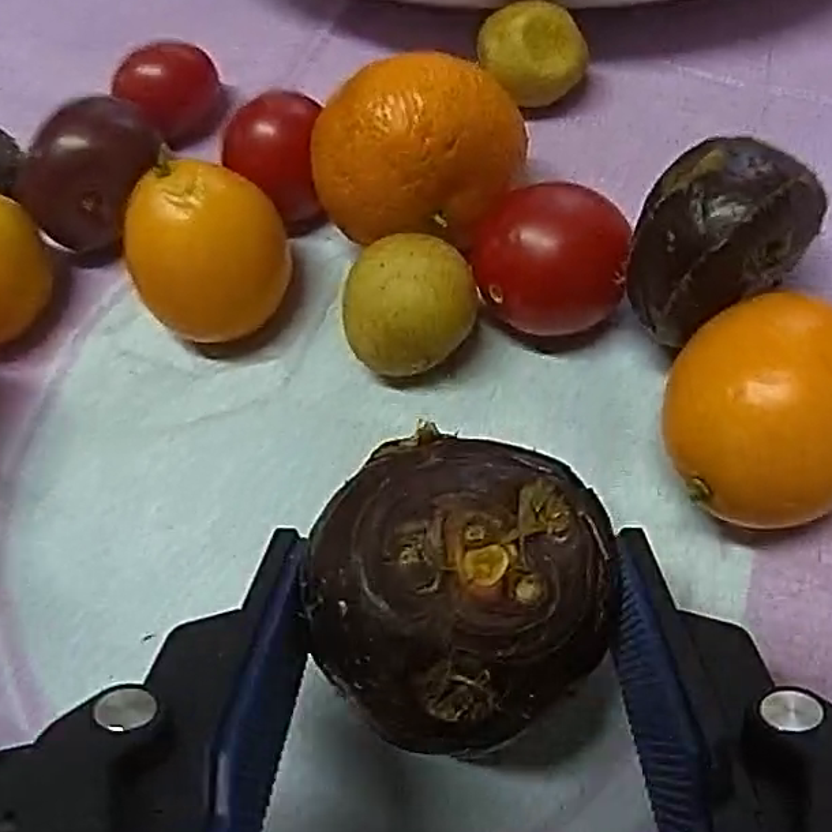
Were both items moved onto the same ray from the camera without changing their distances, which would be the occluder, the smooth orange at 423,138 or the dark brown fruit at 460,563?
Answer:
the dark brown fruit
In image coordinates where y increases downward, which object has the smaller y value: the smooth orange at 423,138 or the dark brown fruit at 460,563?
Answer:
the smooth orange
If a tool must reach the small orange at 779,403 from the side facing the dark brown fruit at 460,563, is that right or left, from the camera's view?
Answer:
left
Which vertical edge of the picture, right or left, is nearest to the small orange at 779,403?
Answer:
right
